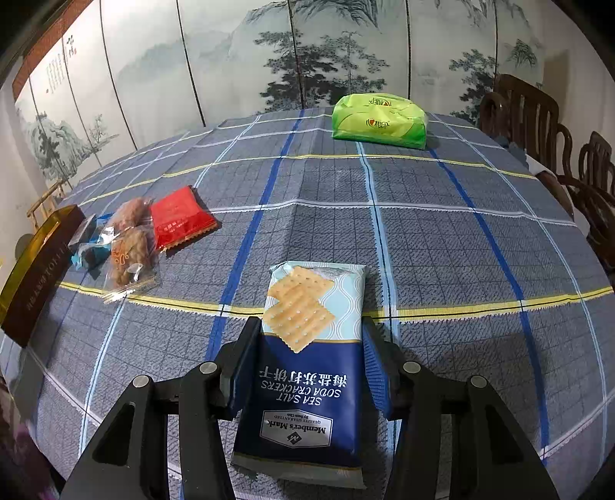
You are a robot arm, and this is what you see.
As for the point at (x=265, y=92) and the point at (x=390, y=286), the farther away is the point at (x=265, y=92).
The depth of the point at (x=399, y=371) is 7 centimetres.
The distance of the point at (x=213, y=341) from the point at (x=155, y=131) is about 134 centimetres.
